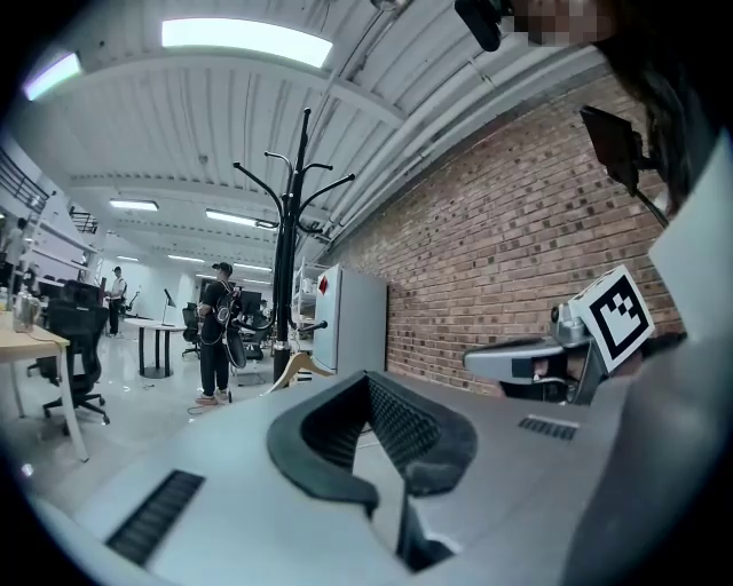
<question>Order pixel (352, 221) and pixel (282, 147) by distance to the camera: which is closest?</question>
<answer>pixel (282, 147)</answer>
<question>How much greater is the camera distance to pixel (368, 321) than to pixel (485, 216) (metres)?</question>
<answer>0.56 metres</answer>
<question>Need depth of pixel (320, 282) from the camera. In metres, please.</question>
<answer>1.66 metres</answer>
<question>At what distance from the camera does pixel (397, 433) appear (metres)?</question>
<answer>0.07 metres</answer>
